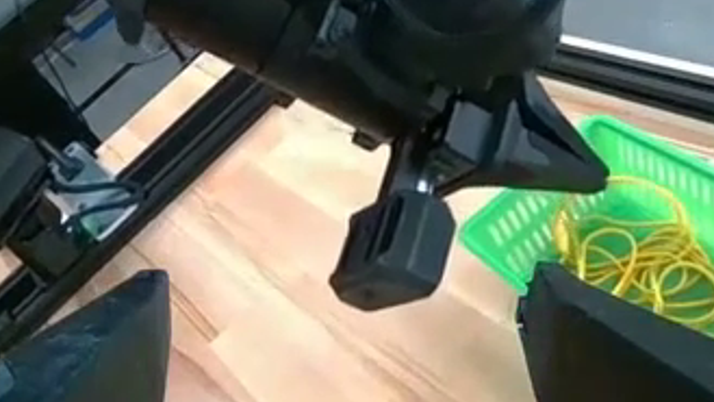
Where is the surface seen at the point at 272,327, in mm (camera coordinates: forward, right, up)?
(501, -61, -89)

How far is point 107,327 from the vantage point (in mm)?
81

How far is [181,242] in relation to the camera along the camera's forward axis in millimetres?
607

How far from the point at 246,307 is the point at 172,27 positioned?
0.31m

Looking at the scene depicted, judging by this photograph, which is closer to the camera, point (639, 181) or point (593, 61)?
point (639, 181)

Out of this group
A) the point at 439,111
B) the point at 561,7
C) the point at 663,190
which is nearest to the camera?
the point at 561,7

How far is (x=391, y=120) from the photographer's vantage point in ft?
0.89

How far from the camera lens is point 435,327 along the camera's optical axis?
447mm

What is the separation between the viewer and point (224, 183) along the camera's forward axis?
2.085 ft

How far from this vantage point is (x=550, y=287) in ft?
0.33

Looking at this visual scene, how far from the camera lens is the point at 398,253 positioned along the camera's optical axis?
9.41 inches

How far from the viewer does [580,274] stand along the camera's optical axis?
0.41 metres

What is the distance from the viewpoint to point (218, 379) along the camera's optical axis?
49.1 cm

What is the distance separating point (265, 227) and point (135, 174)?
0.19 metres

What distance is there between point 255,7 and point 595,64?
347 mm

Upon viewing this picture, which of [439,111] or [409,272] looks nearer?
[409,272]

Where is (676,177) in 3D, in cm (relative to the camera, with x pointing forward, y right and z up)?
(39.2, 16.8, 1.3)

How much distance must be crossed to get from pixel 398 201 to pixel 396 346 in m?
0.22

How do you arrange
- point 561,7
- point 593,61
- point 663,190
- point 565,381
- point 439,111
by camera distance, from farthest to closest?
point 593,61 > point 663,190 > point 439,111 > point 561,7 > point 565,381

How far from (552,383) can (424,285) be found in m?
0.14

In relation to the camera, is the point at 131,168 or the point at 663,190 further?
the point at 131,168

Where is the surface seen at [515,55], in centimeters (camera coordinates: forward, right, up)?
(23.9, 5.2, 4.9)

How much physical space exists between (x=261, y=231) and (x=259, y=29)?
340mm
